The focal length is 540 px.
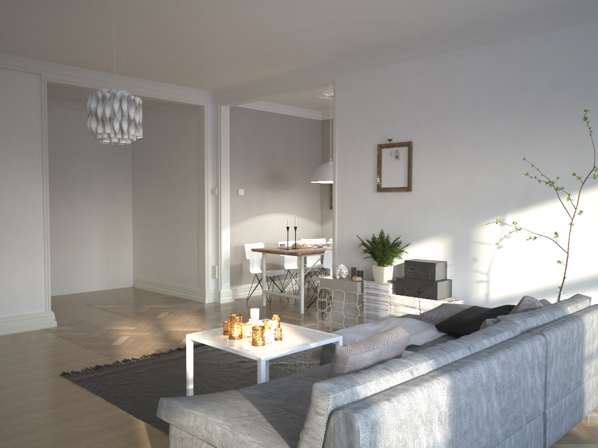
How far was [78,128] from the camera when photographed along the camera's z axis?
312 inches

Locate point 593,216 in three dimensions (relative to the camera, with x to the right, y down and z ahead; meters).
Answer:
(2.17, -0.06, 3.99)

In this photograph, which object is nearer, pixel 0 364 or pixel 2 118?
pixel 0 364

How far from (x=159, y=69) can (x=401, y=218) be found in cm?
307

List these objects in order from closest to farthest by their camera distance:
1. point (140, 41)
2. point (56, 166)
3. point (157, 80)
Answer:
point (140, 41), point (157, 80), point (56, 166)

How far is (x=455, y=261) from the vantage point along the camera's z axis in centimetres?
478

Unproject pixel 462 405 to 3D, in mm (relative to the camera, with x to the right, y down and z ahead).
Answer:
(621, 690, 2054)

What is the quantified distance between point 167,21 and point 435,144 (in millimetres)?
2517

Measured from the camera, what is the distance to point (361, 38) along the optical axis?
480cm

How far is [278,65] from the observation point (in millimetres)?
5725

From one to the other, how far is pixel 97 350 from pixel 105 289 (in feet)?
11.9

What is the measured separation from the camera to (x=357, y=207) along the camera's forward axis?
5.53 metres

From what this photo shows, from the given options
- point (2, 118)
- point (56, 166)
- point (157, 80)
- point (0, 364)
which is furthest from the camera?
point (56, 166)

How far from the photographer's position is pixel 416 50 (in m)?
4.96

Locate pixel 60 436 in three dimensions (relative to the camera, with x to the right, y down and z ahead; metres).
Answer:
(-1.36, 1.21, 3.07)

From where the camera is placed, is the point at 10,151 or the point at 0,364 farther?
the point at 10,151

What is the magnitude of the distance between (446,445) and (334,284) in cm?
340

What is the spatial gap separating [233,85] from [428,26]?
2892 mm

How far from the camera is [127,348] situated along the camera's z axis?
491 cm

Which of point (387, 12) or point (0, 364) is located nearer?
point (387, 12)

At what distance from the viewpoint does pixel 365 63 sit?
537 centimetres

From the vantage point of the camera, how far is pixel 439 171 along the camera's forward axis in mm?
4873

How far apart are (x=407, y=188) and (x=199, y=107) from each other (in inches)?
133
